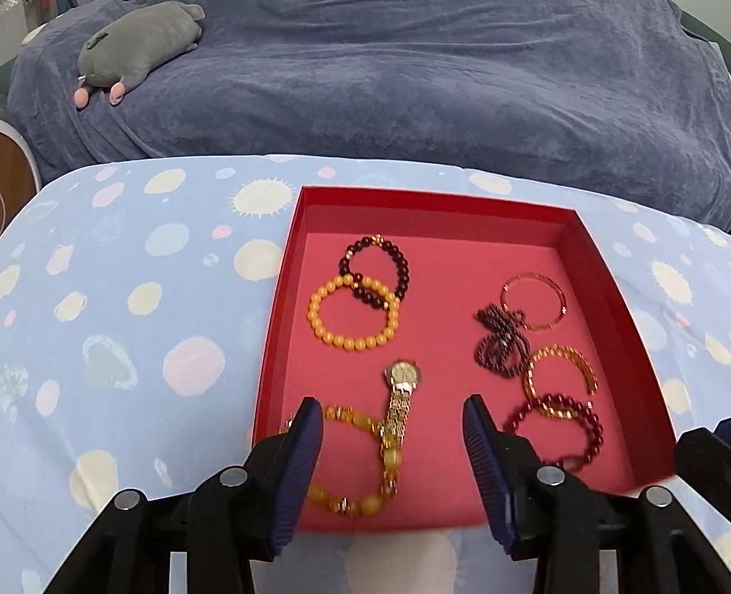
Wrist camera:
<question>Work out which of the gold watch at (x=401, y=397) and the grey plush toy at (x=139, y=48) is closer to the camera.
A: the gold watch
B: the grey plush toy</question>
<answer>A: the gold watch</answer>
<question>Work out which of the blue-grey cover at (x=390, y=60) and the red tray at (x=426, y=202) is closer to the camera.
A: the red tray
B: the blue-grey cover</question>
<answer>A: the red tray</answer>
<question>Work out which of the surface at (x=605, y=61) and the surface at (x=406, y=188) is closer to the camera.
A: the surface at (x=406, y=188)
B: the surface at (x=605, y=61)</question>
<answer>A: the surface at (x=406, y=188)</answer>
